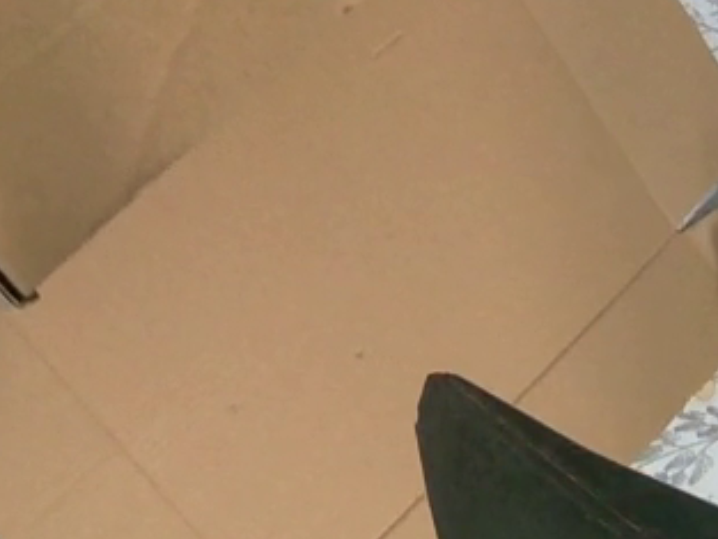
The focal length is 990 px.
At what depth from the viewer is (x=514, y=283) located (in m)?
0.42

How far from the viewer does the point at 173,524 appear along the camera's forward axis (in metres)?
0.36

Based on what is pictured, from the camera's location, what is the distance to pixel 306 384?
382 millimetres

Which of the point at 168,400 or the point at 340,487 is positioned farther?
the point at 340,487

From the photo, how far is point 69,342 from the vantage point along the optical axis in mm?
347

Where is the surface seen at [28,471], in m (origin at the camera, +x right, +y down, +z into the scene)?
(-0.119, 0.073, 0.343)

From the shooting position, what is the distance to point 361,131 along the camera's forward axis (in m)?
0.39

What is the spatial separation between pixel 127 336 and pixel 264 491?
3.13 inches

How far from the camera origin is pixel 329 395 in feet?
1.27

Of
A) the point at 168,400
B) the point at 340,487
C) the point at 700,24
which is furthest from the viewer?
the point at 700,24

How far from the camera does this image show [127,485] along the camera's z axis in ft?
1.16

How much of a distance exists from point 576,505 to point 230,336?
0.28m

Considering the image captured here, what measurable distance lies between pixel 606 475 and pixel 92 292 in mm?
270

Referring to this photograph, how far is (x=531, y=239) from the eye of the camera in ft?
1.41

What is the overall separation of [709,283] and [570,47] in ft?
0.42

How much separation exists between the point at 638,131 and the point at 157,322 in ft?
0.76

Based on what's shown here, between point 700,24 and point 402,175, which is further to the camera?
point 700,24

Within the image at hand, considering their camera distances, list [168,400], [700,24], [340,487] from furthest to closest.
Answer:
[700,24], [340,487], [168,400]

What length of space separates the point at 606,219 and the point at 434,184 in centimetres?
8.6

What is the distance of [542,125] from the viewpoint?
1.416ft

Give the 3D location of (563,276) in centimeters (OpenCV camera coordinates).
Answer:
(8.2, 0.3, 43.6)

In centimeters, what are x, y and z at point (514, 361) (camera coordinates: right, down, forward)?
(6.1, 3.8, 42.4)
